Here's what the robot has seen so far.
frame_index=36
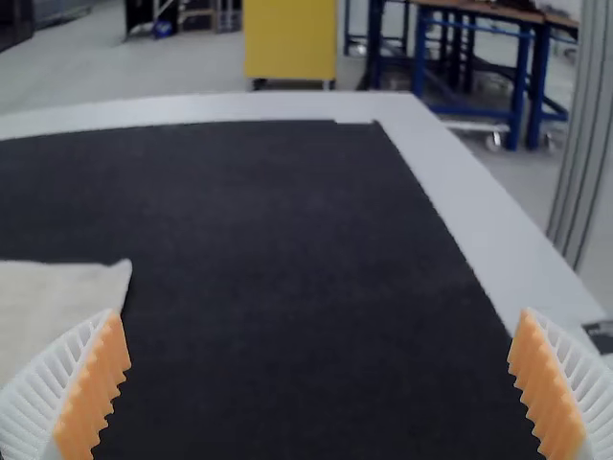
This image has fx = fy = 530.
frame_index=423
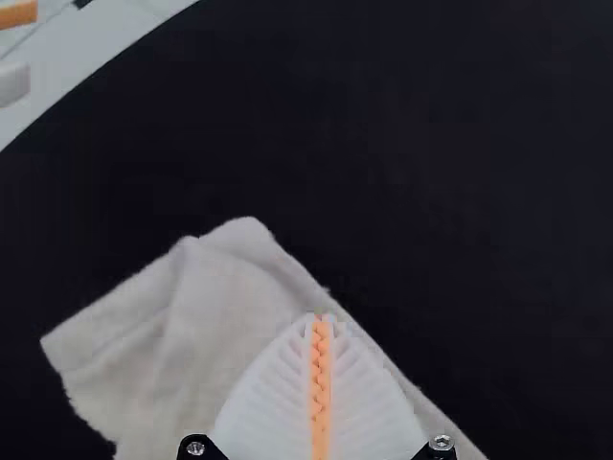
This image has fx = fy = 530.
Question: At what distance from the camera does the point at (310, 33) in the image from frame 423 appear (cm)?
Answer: The camera is 33.4 cm from the point at (310, 33) in the image from frame 423.

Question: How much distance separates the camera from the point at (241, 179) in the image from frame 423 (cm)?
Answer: I'd estimate 27.4 cm.

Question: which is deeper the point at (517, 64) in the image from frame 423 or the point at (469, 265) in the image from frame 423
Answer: The point at (517, 64) in the image from frame 423 is further.

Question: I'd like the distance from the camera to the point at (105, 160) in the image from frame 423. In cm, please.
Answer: 30.3 cm from the camera.

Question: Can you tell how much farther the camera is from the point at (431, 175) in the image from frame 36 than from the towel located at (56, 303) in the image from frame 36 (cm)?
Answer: by 29.8 cm

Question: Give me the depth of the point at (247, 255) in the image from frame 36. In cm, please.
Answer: I'd say 51.7 cm.

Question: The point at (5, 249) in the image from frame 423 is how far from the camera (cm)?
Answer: It's about 28.7 cm away.

